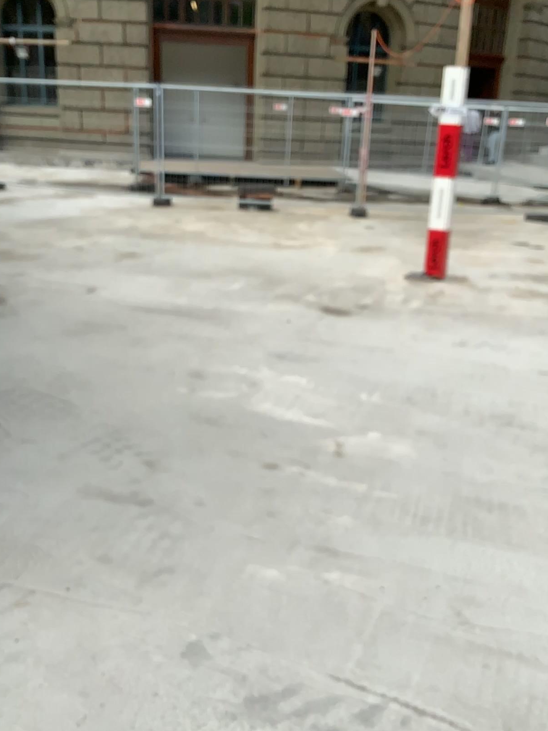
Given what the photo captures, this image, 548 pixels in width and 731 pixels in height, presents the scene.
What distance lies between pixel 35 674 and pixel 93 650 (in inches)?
6.4

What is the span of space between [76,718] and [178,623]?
0.44 meters

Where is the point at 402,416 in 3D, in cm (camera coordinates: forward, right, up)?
(387, 68, -27)

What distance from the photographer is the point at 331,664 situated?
2018mm

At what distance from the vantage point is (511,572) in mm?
2503

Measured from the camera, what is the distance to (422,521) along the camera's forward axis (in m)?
2.82

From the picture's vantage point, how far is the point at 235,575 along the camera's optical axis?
7.92 ft

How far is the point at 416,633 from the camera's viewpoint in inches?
85.3

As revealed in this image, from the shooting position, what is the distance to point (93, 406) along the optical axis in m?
3.77

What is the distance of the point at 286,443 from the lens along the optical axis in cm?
348

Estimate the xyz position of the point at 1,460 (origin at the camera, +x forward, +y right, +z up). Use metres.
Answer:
(3.10, -1.16, -0.41)

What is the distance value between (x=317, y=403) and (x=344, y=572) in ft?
5.29

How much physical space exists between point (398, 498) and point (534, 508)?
1.82 ft

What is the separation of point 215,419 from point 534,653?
200 centimetres

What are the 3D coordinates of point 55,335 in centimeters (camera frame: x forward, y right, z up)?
(489, -145, 20)

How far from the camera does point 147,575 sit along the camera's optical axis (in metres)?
2.38

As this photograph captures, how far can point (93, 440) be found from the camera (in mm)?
3376
